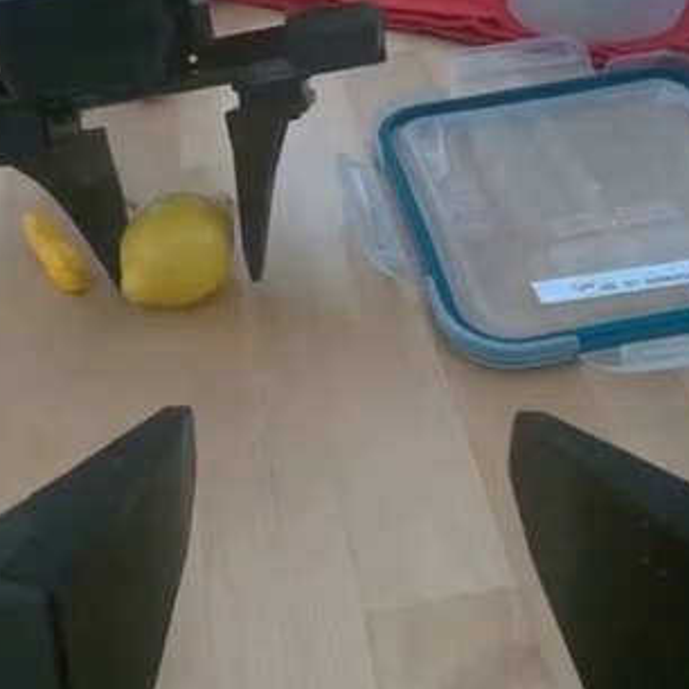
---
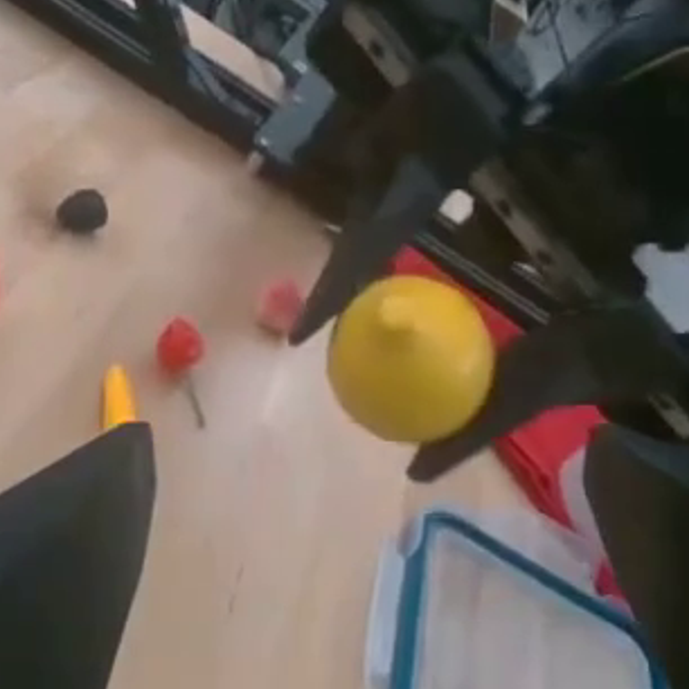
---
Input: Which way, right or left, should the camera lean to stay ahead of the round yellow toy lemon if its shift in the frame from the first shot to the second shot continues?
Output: Right
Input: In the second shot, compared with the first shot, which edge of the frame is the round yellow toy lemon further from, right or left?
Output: Left
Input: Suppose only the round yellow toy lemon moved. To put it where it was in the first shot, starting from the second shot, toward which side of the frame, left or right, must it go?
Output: Left
